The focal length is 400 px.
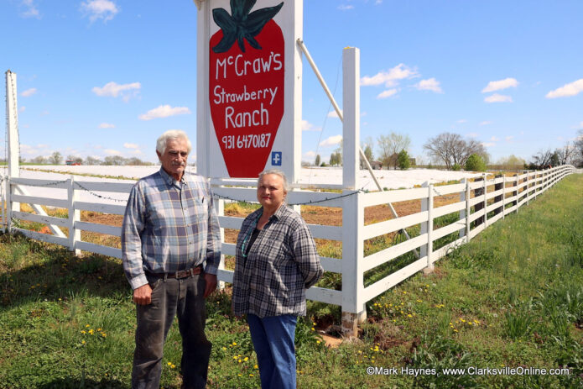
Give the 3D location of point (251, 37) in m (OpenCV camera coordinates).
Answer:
(-0.49, -1.90, 4.91)

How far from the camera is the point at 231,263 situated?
652cm

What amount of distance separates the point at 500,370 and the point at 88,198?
1663cm

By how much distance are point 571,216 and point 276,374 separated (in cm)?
1186

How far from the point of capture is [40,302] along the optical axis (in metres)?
4.98

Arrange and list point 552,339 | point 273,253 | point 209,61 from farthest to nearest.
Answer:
1. point 209,61
2. point 552,339
3. point 273,253

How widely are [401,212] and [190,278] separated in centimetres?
1153

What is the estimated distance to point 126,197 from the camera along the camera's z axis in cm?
1540

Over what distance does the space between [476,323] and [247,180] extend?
310 cm

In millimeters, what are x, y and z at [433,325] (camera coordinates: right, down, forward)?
(1428, 1318, 4078)

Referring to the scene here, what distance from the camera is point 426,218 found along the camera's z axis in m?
6.02

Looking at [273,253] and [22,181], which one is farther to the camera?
[22,181]

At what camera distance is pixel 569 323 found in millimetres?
4086

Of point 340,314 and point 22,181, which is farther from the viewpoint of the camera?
point 22,181

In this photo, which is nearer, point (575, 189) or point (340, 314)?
point (340, 314)

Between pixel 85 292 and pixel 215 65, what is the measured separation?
338 centimetres

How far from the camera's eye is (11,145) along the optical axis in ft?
28.9

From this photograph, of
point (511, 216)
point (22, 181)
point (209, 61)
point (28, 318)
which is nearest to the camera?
point (28, 318)

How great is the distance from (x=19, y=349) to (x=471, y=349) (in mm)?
4210

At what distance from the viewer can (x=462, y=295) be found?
5.14 m

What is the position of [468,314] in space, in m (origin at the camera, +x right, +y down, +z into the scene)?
(2.00, 1.36, 4.58)

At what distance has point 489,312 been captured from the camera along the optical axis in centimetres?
461

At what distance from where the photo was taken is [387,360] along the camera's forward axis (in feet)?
11.7
